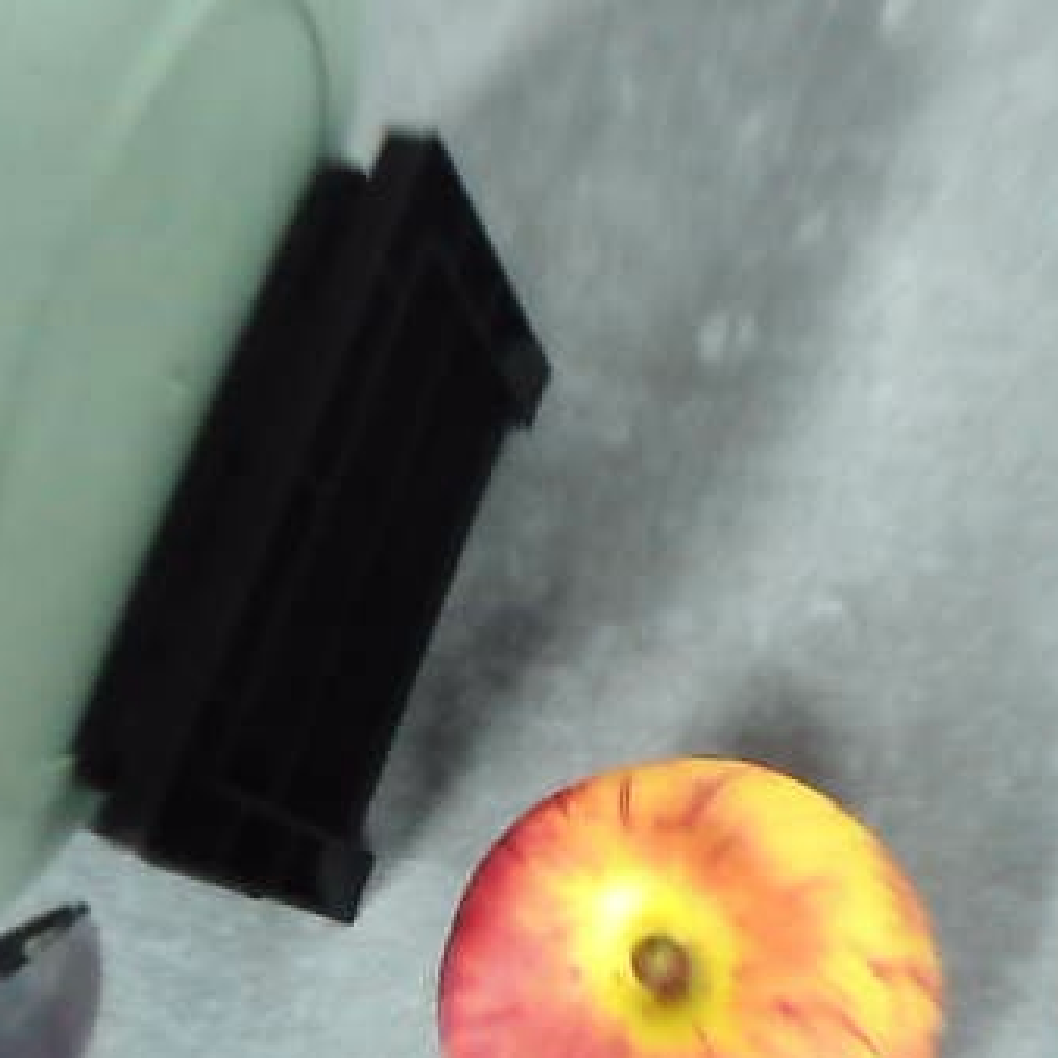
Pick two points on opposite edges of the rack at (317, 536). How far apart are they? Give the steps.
Physical size ≈ 11.9 cm
Opposite edges: (197, 875), (453, 165)
Size in pixels = √((453 − 197)² + (875 − 165)²) = 755 px
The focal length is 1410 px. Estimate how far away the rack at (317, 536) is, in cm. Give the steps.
Depth = focal length × physical size / size in pixels = 1410 × 11.9 / 755 = 22.2 cm
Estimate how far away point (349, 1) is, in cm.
20.9
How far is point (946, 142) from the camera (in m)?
0.29
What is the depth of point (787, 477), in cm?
27.4
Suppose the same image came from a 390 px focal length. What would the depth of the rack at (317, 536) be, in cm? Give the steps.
Depth = focal length × physical size / size in pixels = 390 × 11.9 / 755 = 6.1 cm
